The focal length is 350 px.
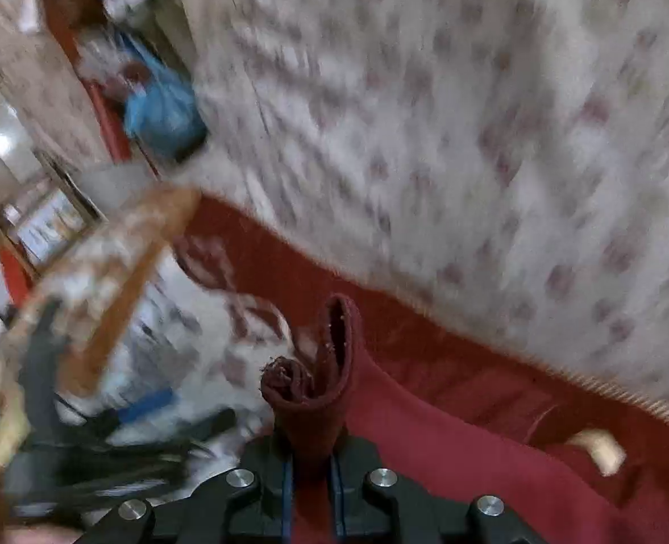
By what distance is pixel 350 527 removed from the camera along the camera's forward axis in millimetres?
57

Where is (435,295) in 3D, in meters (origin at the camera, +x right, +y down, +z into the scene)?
(0.109, 0.024, 0.365)

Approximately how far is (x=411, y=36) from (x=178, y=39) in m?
1.01

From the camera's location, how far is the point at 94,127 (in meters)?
1.08

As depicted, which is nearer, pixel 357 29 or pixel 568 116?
pixel 568 116

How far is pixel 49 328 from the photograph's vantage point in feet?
0.47

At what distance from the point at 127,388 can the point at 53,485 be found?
12.70 inches

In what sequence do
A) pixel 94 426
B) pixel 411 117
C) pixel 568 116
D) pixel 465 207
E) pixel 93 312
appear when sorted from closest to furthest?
1. pixel 94 426
2. pixel 568 116
3. pixel 465 207
4. pixel 411 117
5. pixel 93 312

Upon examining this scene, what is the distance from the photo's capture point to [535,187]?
0.840 feet

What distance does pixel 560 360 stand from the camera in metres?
0.27

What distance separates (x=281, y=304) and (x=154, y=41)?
1.07 meters

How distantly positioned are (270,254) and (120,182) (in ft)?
3.73

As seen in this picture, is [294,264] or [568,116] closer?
[568,116]

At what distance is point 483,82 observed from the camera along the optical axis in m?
0.27

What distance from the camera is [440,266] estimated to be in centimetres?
34.7

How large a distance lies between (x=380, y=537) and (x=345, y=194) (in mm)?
395

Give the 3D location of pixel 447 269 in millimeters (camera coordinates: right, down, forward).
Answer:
(114, -4, 343)

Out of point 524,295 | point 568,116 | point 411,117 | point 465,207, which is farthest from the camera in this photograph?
point 411,117

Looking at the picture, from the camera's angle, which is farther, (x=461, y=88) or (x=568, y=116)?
(x=461, y=88)

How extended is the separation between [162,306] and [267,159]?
278 millimetres

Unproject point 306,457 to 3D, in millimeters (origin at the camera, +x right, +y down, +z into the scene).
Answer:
(-6, 47, 79)

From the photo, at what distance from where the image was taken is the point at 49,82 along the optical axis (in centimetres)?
91.3

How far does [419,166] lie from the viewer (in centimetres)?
34.7
